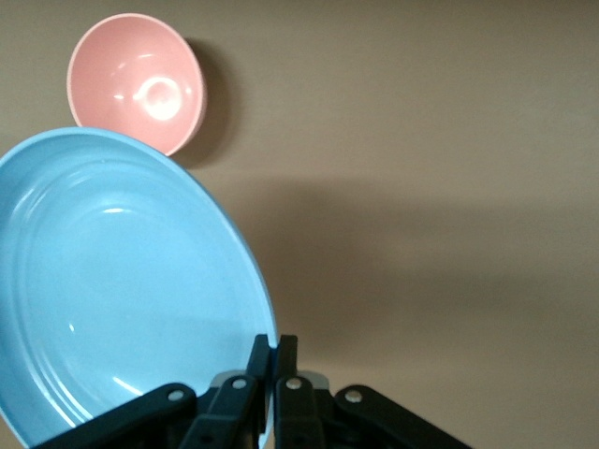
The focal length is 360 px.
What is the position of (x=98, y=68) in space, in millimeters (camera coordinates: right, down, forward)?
(-202, -157, 358)

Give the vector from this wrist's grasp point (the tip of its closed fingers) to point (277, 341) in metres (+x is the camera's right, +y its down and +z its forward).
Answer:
(0.001, -0.011, -0.013)

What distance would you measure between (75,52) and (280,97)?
19.8 cm

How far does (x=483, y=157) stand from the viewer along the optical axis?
36.4cm

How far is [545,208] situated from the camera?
1.203 feet

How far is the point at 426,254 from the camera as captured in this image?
387mm

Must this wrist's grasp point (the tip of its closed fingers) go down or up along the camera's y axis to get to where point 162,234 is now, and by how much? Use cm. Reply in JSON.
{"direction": "up", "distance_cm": 5.6}

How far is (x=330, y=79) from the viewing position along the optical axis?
14.50 inches

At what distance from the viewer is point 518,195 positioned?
36.7cm

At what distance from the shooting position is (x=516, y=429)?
414mm

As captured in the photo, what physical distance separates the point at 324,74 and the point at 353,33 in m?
0.048

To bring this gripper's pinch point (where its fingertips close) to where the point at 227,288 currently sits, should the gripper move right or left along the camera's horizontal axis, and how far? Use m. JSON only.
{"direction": "left", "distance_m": 0.025}

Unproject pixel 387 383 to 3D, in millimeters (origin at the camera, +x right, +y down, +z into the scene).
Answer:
(101, 185, 422)

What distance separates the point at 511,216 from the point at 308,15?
29.1 cm

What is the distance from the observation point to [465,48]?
1.145 feet

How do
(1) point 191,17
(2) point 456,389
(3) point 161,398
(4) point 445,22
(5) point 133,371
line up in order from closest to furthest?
(3) point 161,398 < (5) point 133,371 < (4) point 445,22 < (1) point 191,17 < (2) point 456,389

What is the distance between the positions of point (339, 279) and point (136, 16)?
0.326m

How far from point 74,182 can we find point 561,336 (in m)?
0.469

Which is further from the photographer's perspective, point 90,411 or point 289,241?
point 289,241

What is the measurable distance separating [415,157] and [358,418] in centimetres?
31.3

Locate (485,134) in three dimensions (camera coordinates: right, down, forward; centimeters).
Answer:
(18.4, -9.2, 36.0)

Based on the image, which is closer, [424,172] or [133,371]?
[133,371]

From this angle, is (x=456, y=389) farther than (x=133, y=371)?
Yes

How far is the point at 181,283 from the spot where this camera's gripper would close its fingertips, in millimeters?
62

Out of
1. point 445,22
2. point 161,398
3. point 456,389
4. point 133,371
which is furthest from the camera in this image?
point 456,389

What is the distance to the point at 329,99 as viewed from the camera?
1.219 ft

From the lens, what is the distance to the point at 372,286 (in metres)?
0.400
